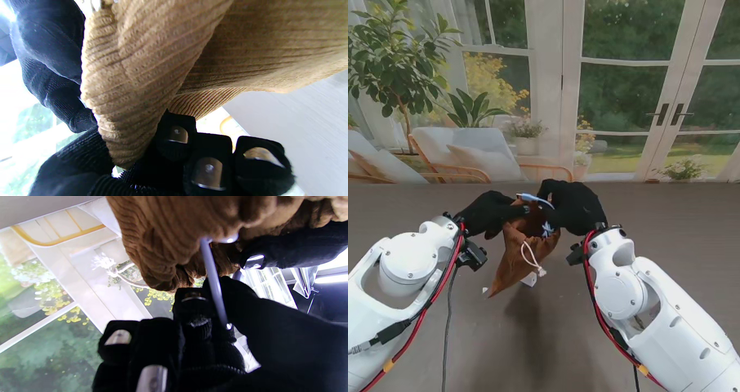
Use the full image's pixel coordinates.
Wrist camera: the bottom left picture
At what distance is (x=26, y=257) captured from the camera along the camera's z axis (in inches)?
12.89

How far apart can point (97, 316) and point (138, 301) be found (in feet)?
0.377

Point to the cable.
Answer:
(213, 283)

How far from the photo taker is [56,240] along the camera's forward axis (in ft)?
1.176

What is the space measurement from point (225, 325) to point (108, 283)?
379 mm

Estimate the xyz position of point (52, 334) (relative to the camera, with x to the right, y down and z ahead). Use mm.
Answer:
(-277, 94, 324)

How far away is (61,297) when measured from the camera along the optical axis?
344 millimetres

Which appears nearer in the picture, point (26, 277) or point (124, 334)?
point (124, 334)

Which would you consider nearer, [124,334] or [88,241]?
[124,334]

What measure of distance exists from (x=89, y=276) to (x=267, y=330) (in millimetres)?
414

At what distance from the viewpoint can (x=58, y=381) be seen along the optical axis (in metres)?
0.317

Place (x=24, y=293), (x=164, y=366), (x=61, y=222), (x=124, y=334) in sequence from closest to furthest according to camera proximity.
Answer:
1. (x=164, y=366)
2. (x=124, y=334)
3. (x=24, y=293)
4. (x=61, y=222)

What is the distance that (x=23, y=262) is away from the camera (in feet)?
1.061

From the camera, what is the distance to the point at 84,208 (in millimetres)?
400

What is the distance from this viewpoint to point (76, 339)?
0.347 metres

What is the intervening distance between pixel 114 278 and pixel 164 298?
6.47 inches

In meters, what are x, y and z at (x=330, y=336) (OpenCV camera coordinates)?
(0.056, 0.016, 0.053)

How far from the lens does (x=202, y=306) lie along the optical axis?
0.094m
